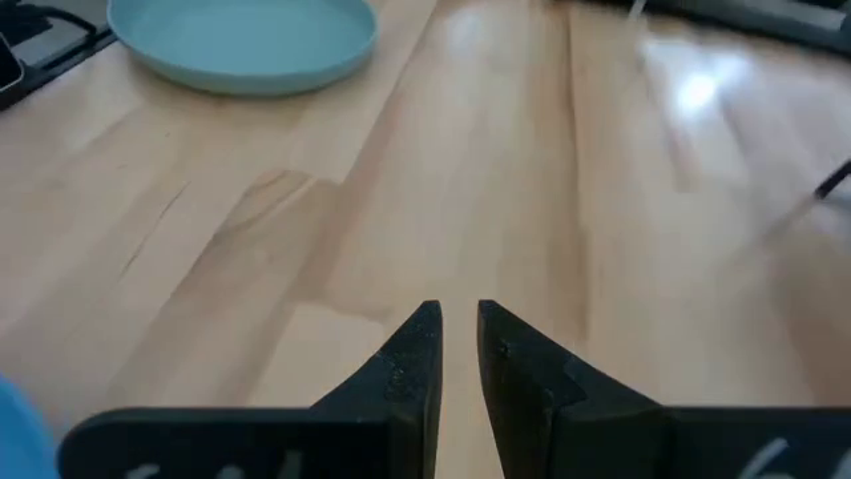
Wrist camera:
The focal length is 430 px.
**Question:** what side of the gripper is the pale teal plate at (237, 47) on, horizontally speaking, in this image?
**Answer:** left

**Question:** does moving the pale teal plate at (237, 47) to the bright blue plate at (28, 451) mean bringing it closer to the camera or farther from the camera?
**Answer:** closer

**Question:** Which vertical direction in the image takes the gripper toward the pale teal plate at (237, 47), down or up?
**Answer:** up

